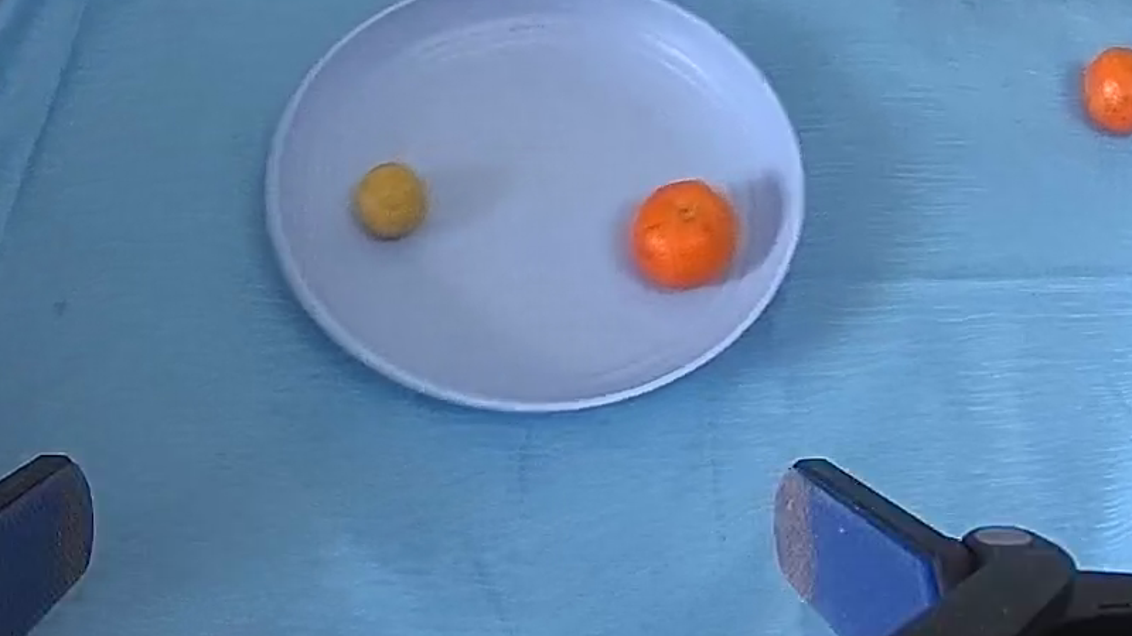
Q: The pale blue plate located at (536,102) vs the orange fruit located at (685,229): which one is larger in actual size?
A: The pale blue plate
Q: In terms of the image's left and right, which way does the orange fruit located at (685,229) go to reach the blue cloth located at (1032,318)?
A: Right
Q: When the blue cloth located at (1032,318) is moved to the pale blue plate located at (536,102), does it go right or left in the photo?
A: Left
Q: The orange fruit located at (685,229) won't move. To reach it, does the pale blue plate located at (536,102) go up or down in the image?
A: Down
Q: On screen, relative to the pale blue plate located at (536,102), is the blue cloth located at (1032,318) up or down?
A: Down
